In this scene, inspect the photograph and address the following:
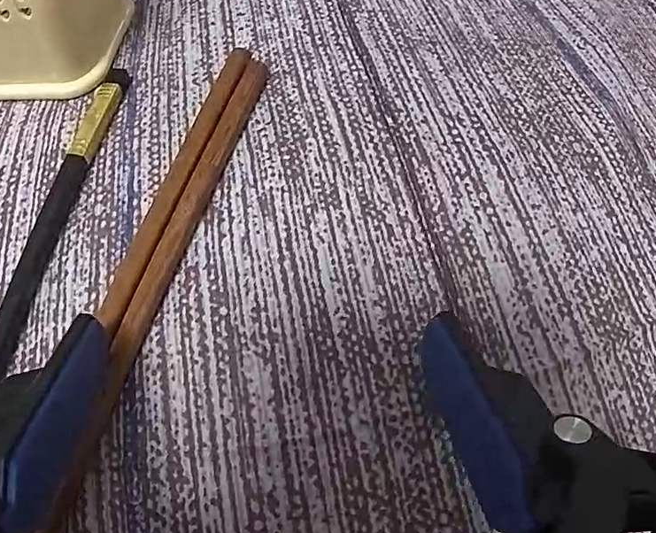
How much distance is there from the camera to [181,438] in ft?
0.382

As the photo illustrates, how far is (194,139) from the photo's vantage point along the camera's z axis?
0.155m

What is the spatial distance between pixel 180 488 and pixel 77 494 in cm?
2.4

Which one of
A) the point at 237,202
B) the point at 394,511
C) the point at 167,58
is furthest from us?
the point at 167,58

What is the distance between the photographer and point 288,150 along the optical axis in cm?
15.8

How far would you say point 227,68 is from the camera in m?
0.170

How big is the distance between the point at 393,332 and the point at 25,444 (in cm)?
8.8

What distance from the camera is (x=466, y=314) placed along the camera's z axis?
0.134 meters

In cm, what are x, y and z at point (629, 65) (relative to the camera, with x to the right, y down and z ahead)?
(12.4, -7.4, 18.4)

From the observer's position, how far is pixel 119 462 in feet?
0.369

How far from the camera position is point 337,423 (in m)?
0.120

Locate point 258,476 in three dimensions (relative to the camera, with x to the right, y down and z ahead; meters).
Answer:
(-0.014, 0.047, 0.113)

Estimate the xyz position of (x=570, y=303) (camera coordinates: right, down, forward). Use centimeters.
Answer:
(6.5, 1.2, 13.5)

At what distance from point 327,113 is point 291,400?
0.090 metres

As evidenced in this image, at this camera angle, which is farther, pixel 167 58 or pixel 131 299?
pixel 167 58

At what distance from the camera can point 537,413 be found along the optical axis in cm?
8.0

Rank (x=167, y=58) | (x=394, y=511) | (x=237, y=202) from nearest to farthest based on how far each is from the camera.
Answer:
(x=394, y=511) < (x=237, y=202) < (x=167, y=58)

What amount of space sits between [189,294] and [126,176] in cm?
4.5

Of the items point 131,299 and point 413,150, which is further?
point 413,150

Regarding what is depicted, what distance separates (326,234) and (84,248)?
0.066 m

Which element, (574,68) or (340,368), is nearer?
(340,368)

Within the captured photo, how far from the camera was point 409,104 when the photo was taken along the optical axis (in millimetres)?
169

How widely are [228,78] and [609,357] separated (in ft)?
0.467
